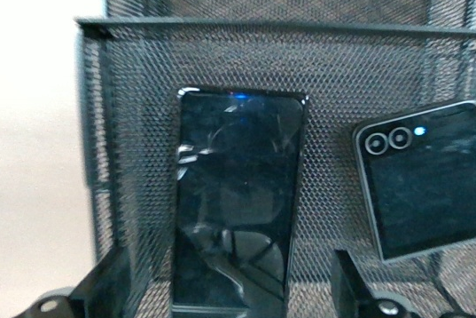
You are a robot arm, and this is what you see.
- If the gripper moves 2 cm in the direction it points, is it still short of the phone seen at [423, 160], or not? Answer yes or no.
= yes
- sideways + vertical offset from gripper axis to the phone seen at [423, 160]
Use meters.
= right 0.105, then up 0.041
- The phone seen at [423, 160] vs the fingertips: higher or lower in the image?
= higher
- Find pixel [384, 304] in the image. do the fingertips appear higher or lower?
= higher
